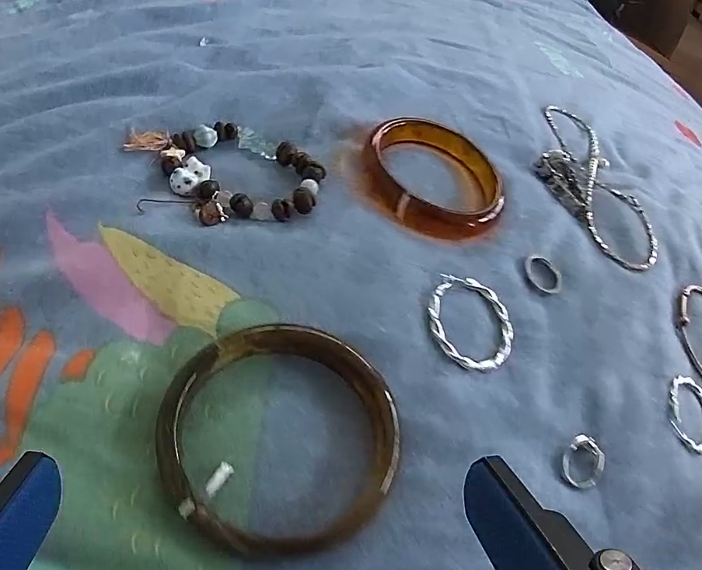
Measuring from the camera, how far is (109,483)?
119 mm

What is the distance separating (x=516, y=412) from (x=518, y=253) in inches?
3.25

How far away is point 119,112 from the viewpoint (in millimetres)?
215

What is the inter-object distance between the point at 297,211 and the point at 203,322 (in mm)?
67

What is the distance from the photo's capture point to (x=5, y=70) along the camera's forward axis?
9.04 inches

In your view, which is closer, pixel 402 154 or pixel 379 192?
pixel 379 192

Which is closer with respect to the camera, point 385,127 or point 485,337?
point 485,337

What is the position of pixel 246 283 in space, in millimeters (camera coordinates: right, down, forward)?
(-38, -1, 172)

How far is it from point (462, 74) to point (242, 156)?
200mm

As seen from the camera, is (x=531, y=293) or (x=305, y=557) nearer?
(x=305, y=557)

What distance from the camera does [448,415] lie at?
0.162 metres

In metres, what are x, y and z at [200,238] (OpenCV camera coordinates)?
(-0.058, -0.019, 0.179)

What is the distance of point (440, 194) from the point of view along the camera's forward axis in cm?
23.2

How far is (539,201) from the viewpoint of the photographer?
25.3cm

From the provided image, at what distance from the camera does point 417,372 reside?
169 millimetres

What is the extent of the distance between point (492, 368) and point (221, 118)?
173mm

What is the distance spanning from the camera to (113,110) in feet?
0.704

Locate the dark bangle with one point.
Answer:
(274, 438)
